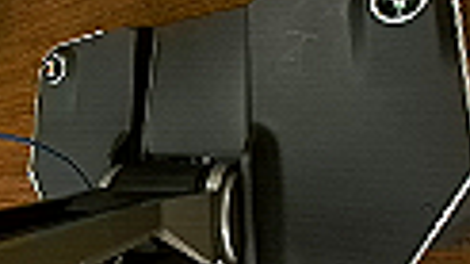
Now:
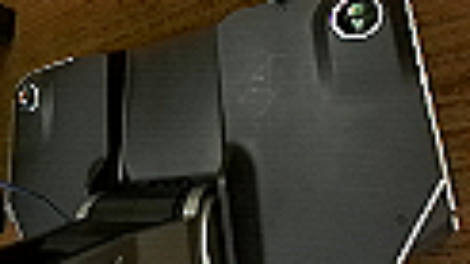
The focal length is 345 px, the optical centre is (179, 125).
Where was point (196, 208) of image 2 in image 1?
[219, 182]
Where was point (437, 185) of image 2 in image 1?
[468, 177]
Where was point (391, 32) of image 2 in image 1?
[434, 16]
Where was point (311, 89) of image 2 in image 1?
[343, 72]
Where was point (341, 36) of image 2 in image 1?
[380, 19]
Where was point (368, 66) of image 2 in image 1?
[406, 51]
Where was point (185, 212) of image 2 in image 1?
[208, 185]
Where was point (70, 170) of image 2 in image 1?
[94, 141]
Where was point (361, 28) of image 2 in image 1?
[401, 11]
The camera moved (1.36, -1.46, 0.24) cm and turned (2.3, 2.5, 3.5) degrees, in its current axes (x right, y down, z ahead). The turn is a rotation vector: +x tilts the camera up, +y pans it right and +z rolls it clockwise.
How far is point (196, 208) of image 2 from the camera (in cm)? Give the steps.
Match in image 1: (219, 182)
Lens distortion: small
Corrected for the turn = (219, 182) rotated by (-2.3, -2.5, -3.5) degrees = (208, 194)
Shift in y = 194 - 208 = -14 px
Pixels from centre = 194 - 125 = 69 px
Depth = (focal length * move down - pixels from centre * move ahead) / shift = (345 * (-1.46) - 69 * 0.24) / (-14) = (-503.7 - 16.56) / (-14) = -520.26 / (-14) = 37.2 cm
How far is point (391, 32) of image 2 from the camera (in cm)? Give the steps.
Match in image 1: (434, 16)
Lens distortion: small
Corrected for the turn = (434, 16) rotated by (-2.3, -2.5, -3.5) degrees = (402, 20)
Shift in y = 20 - 32 = -12 px
Pixels from centre = 20 - 125 = -105 px
Depth = (focal length * move down - pixels from centre * move ahead) / shift = (345 * (-1.46) - (-105) * 0.24) / (-12) = (-503.7 - (-25.2)) / (-12) = -478.5 / (-12) = 39.9 cm
